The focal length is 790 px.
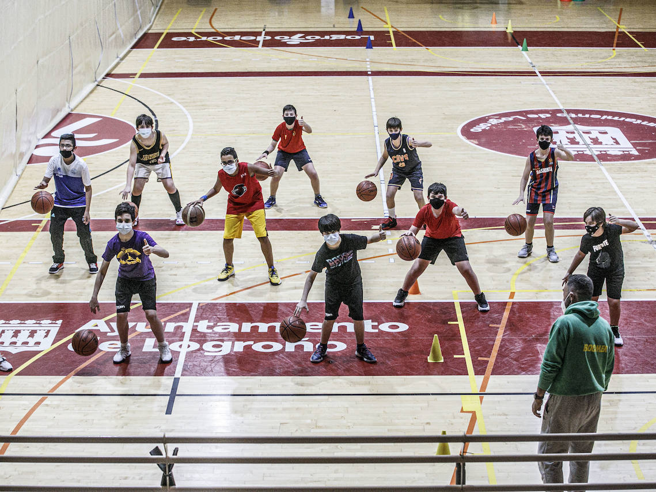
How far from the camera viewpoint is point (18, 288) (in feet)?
38.2

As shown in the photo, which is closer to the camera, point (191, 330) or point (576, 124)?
point (191, 330)

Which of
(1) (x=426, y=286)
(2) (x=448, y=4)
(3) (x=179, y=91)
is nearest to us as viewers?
(1) (x=426, y=286)

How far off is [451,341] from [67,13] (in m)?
14.3

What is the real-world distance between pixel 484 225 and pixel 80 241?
662 centimetres

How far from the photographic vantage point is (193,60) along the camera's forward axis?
23954mm

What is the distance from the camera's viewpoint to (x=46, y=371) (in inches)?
379

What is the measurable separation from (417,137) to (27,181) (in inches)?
326

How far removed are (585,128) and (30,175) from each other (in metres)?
12.1

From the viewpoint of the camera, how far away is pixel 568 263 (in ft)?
40.1

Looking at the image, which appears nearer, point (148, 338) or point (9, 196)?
point (148, 338)

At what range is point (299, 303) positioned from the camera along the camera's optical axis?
28.5 feet

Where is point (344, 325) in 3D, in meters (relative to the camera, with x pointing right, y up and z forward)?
(0.22, -1.06, 10.59)

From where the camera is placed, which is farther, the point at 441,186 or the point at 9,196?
the point at 9,196

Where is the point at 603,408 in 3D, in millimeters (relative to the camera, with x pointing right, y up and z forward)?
(3075, -1807, 8813)

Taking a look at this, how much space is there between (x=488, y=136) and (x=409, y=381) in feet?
31.3

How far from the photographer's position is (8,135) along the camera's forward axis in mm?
15320

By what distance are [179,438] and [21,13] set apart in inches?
539

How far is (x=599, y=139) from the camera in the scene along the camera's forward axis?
1736 cm

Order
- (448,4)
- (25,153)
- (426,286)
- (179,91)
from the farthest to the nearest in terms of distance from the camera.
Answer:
(448,4)
(179,91)
(25,153)
(426,286)

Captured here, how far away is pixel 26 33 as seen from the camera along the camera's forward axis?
54.7 feet

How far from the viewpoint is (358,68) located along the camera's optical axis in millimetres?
22883

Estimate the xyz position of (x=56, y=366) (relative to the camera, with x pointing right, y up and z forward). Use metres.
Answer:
(-3.36, -1.49, 9.74)
